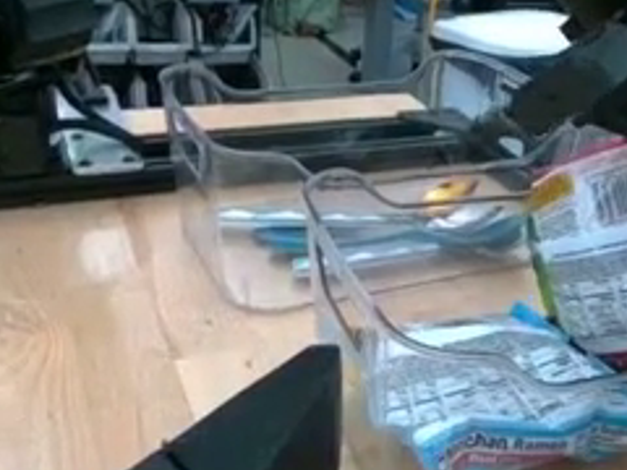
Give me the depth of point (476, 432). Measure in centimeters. 35.2 centimeters.
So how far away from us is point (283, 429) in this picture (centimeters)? 7.9 centimeters.
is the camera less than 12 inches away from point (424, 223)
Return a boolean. False
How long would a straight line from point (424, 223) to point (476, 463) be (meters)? 0.253 meters.
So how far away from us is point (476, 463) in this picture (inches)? 14.0 inches.
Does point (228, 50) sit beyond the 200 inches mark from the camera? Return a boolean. False
